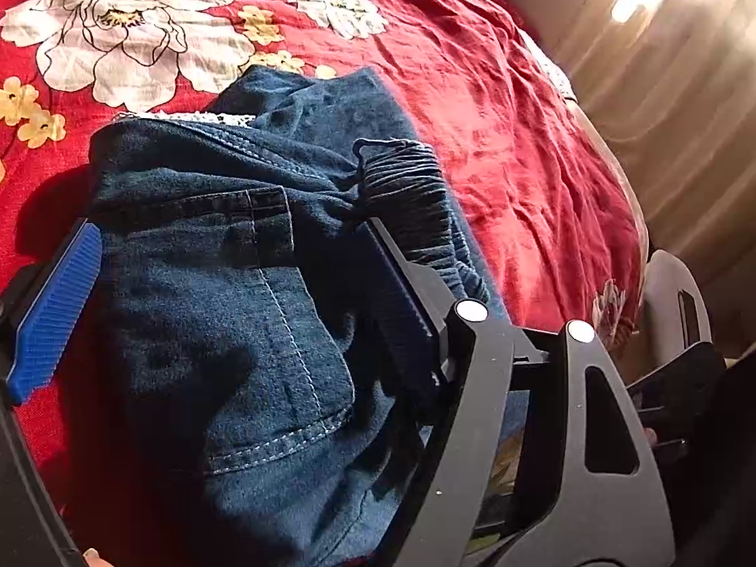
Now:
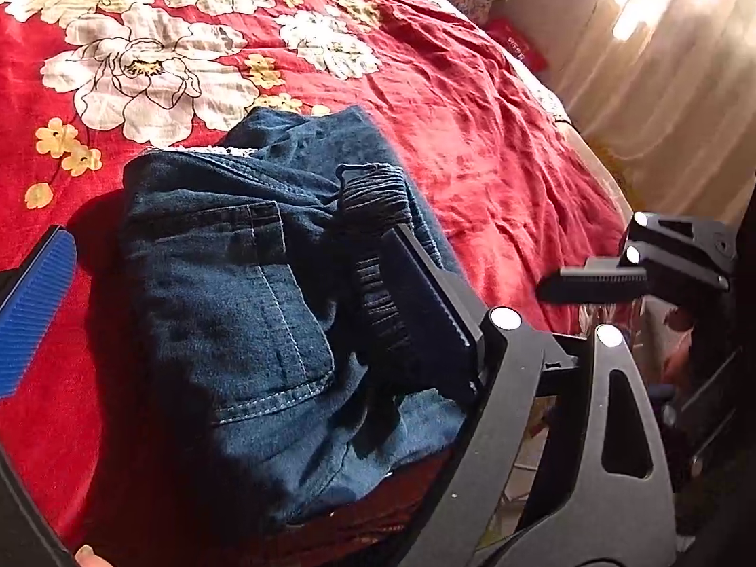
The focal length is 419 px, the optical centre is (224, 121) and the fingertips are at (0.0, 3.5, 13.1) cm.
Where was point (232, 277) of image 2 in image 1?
[226, 285]
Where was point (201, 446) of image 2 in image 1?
[191, 502]
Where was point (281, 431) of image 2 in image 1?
[290, 481]
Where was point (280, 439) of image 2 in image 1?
[289, 491]
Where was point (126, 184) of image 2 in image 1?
[93, 159]
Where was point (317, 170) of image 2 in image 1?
[326, 144]
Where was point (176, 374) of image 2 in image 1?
[156, 410]
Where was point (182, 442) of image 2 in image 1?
[167, 498]
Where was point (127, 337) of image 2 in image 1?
[94, 356]
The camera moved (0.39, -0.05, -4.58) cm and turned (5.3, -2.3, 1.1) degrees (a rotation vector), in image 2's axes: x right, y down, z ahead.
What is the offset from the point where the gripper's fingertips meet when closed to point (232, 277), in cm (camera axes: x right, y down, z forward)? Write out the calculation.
Same point in image 1: (226, 285)
Lens distortion: small
Without the rotation = (226, 285) rotated by (-5.3, 2.3, -1.1) degrees = (247, 332)
Disparity in y = 332 - 277 = 55 px
Pixels from centre = 332 - 121 = 211 px
Depth = (focal length * move down - pixels from centre * move ahead) / disparity = (419 * (-0.05) - 211 * (-4.58)) / 55 = (-20.95 - (-966.38)) / 55 = 945.43 / 55 = 17.2 cm
Right of the camera ≈ 0.3 cm
Down from the camera ≈ 6.7 cm
From the fingertips = (right, down, depth) - fingertips = (0.3, 6.7, 17.2) - (0.0, 3.5, 13.1) = (0.3, 3.2, 4.1) cm
Between the fingers? no
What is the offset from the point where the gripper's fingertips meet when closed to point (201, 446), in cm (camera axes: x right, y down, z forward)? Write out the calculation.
Same point in image 1: (191, 502)
Lens distortion: too large to triangulate
Estimated depth ≈ 12.6 cm
Right of the camera ≈ -0.9 cm
Down from the camera ≈ 12.6 cm
From the fingertips = (right, down, depth) - fingertips = (-0.9, 12.6, 12.6) - (0.0, 3.5, 13.1) = (-0.9, 9.1, -0.5) cm
Between the fingers? no
